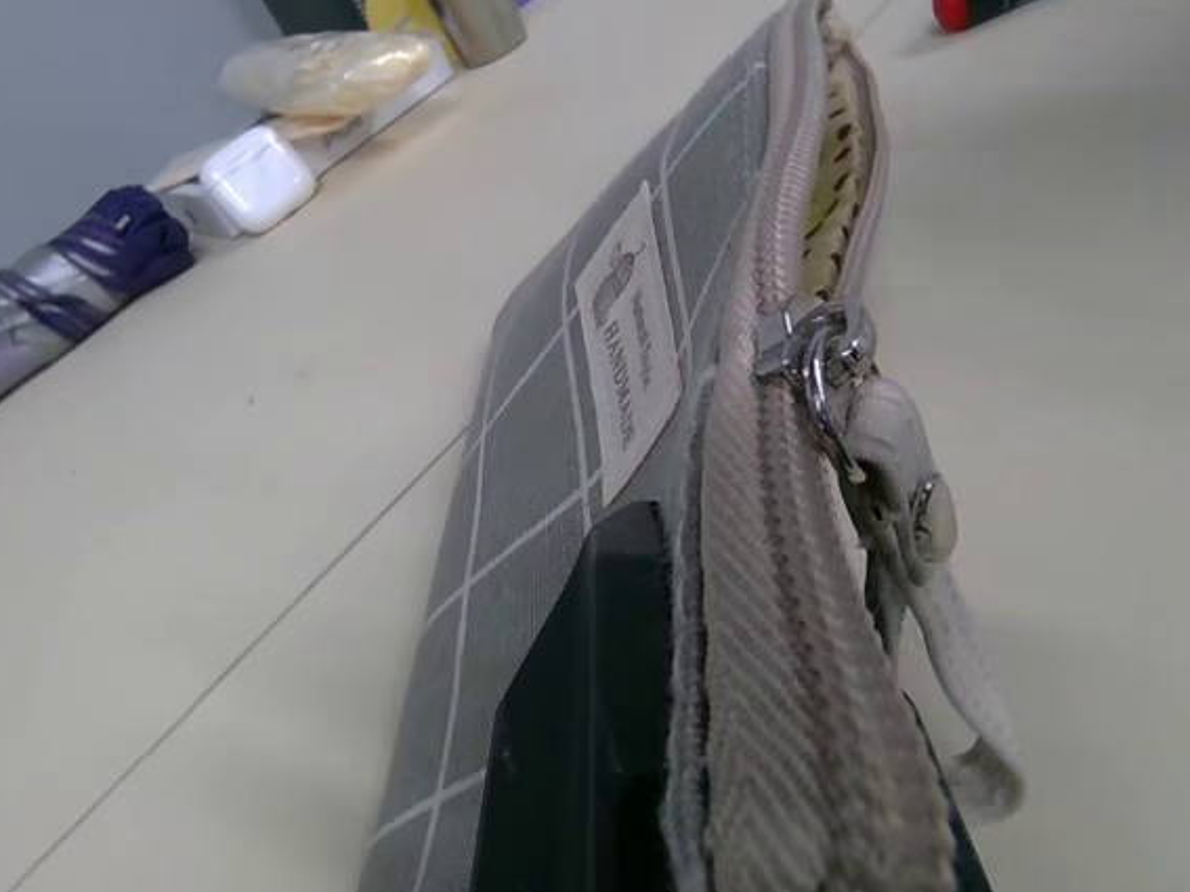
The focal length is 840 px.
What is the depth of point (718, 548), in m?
0.067
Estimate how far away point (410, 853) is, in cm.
13.2
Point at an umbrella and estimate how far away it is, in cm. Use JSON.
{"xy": [43, 328], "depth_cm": 43.4}
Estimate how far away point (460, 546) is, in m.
0.187
